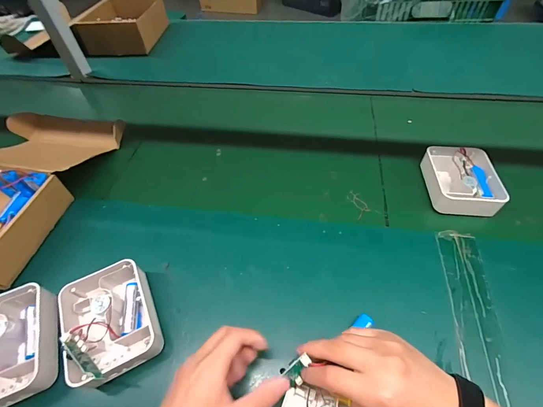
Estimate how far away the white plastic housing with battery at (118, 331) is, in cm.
37.4
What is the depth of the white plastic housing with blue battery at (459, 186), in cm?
49.7
